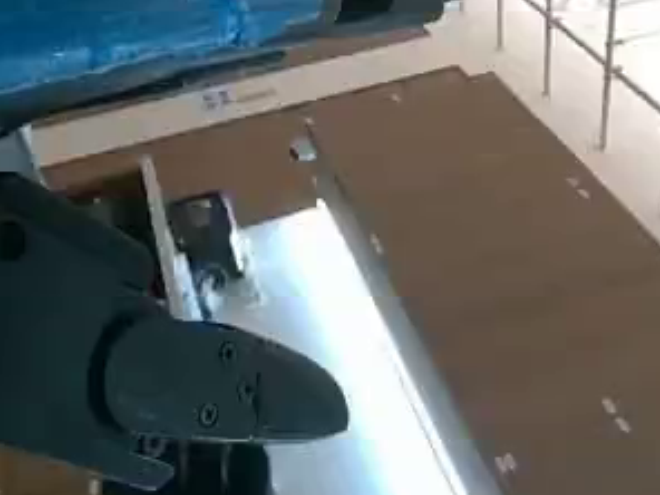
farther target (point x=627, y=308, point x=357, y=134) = Point x=357, y=134.
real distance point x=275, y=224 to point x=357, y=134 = 1.4 feet.
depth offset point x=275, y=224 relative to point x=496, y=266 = 1.2 feet.
